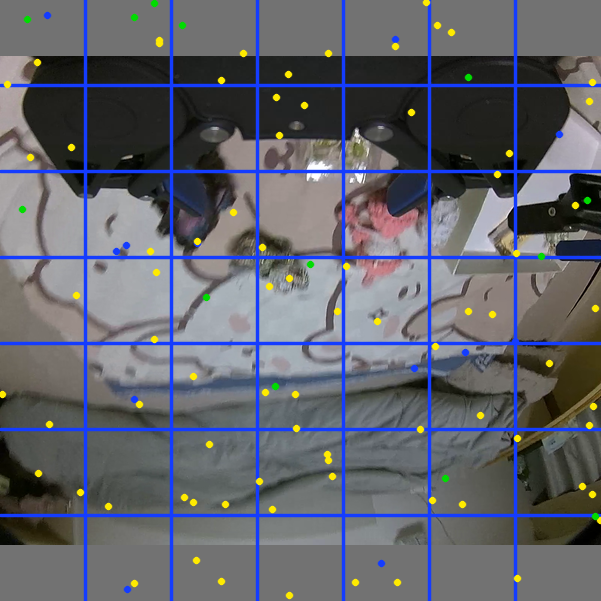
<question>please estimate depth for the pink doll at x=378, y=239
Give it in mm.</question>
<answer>297 millimetres.</answer>
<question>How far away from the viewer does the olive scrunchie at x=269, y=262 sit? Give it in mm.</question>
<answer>302 millimetres.</answer>
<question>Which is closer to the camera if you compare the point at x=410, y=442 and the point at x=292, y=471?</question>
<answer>The point at x=410, y=442.</answer>
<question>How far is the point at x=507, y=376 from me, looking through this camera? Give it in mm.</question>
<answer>582 millimetres.</answer>
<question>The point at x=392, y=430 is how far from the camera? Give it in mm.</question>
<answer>636 millimetres.</answer>
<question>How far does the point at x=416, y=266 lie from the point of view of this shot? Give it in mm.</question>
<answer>374 millimetres.</answer>
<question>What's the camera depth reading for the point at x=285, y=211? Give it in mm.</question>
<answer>295 millimetres.</answer>
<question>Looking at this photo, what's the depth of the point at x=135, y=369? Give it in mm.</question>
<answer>452 millimetres.</answer>
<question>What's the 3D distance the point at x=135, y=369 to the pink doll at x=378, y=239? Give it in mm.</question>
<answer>472 millimetres.</answer>
